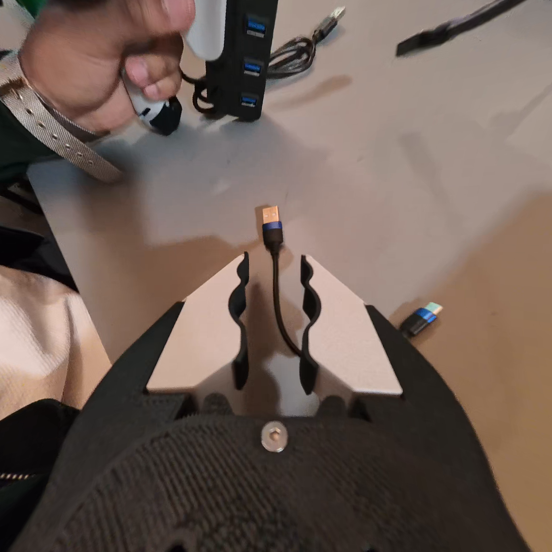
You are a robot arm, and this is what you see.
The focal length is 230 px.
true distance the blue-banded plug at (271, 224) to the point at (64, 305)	224 millimeters
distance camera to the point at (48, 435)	153 millimeters
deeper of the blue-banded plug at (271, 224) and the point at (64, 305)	The point at (64, 305)
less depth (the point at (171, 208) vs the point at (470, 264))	The point at (470, 264)
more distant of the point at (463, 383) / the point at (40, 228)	The point at (40, 228)
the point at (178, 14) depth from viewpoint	128 millimeters
